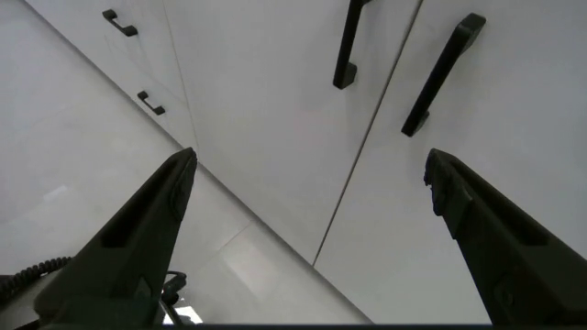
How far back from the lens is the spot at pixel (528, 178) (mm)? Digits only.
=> 211
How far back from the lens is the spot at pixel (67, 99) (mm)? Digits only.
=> 1048
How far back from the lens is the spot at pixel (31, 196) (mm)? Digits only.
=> 838
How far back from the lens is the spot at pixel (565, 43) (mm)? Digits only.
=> 158
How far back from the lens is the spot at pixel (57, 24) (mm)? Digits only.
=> 1114
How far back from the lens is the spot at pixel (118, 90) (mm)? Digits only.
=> 1083
